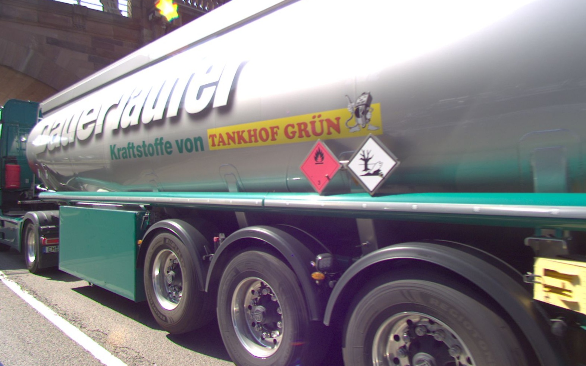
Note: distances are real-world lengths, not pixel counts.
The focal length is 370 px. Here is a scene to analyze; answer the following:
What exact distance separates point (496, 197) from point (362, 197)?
725 mm

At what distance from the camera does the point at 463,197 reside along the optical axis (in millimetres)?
1911

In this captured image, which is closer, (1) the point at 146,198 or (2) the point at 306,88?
(2) the point at 306,88

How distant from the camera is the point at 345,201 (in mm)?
2295

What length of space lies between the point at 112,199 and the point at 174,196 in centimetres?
154

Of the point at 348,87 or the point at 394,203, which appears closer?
the point at 394,203

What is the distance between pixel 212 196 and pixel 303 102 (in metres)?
1.15

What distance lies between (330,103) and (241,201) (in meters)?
1.01

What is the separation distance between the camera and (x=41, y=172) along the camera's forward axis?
28.2ft

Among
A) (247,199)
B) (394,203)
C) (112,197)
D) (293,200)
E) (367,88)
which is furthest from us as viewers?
(112,197)

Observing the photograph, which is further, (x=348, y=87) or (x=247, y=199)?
(x=247, y=199)

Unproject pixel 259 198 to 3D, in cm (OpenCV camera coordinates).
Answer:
(-25, 11, 280)

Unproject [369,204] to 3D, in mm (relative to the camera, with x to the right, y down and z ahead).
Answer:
(447, 120, 2173)

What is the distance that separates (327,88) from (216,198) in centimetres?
130

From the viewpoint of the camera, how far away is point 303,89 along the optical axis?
264 centimetres

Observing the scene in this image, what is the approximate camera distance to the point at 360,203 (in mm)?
2208

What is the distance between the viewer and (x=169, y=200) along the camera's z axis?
3591 millimetres

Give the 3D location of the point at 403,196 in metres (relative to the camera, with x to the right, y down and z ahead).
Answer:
(0.60, 0.07, 2.03)

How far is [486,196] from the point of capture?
1802 millimetres

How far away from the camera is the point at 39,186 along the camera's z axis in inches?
337

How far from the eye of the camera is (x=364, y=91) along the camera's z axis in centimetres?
233

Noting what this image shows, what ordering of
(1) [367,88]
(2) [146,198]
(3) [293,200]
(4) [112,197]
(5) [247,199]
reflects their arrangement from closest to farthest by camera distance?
1. (1) [367,88]
2. (3) [293,200]
3. (5) [247,199]
4. (2) [146,198]
5. (4) [112,197]

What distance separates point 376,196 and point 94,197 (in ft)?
14.2
